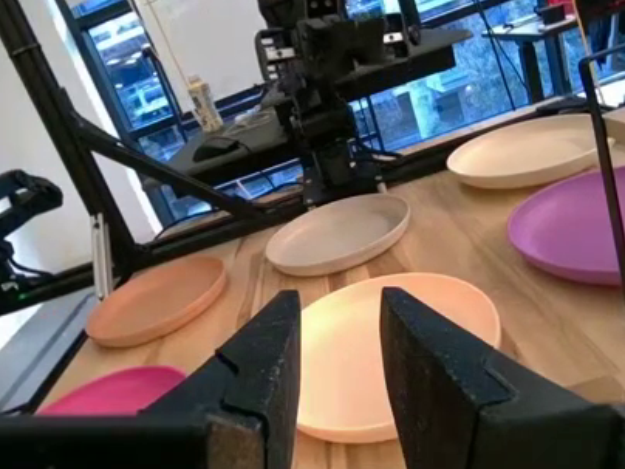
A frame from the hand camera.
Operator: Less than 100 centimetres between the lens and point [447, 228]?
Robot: yes
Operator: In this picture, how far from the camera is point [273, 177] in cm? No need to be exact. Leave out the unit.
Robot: 110
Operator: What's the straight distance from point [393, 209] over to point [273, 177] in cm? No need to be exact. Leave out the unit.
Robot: 50
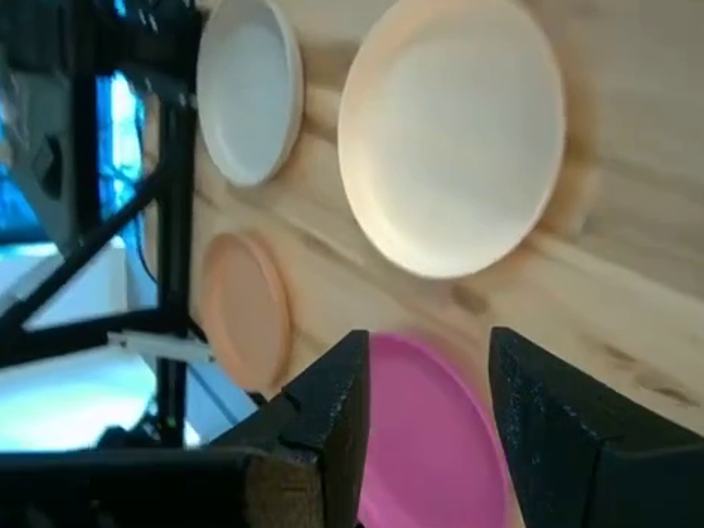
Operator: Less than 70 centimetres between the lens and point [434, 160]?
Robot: yes
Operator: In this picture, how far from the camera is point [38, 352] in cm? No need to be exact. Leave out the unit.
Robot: 62
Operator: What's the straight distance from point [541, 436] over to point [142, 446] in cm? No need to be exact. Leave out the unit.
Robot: 84
